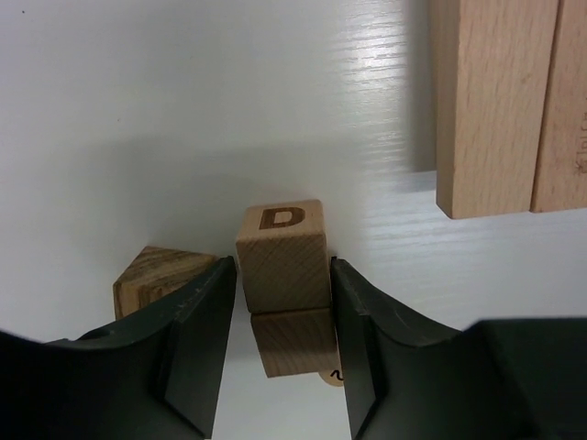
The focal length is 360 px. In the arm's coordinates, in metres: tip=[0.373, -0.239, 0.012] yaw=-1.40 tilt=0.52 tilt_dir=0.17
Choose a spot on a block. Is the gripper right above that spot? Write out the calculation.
Block: at (280, 240)
Going straight down, the gripper lands at: (280, 265)
Gap right in the image: about 0.002 m
Gap up in the image: about 0.023 m
Image right, in the arm's axes = (cos(yaw), sin(yaw)) = (cos(-1.40), sin(-1.40)) = (0.170, -0.985)
Image up, in the arm's axes = (-sin(yaw), cos(yaw)) = (0.985, 0.170)
Move = gap right * image right + gap up * image up = 0.002 * (0.170, -0.985) + 0.023 * (0.985, 0.170) = (0.023, 0.002) m
Target = tip + move = (0.373, -0.239) + (0.023, 0.002) = (0.396, -0.237) m
Distance to move = sqrt(0.023^2 + 0.002^2) = 0.023 m
Lined up (within 0.02 m)? 0.023 >= 0.02, so no
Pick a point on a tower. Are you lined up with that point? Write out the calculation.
Tower: at (500, 102)
Going straight down, the gripper lands at: (280, 265)
Gap right in the image: about 0.064 m
Gap up in the image: about 0.064 m
Image right, in the arm's axes = (cos(yaw), sin(yaw)) = (cos(-1.40), sin(-1.40)) = (0.170, -0.985)
Image up, in the arm's axes = (-sin(yaw), cos(yaw)) = (0.985, 0.170)
Move = gap right * image right + gap up * image up = 0.064 * (0.170, -0.985) + 0.064 * (0.985, 0.170) = (0.074, -0.052) m
Target = tip + move = (0.373, -0.239) + (0.074, -0.052) = (0.447, -0.291) m
Distance to move = sqrt(0.074^2 + (-0.052)^2) = 0.090 m
Lined up (within 0.02 m)? 0.090 >= 0.02, so no
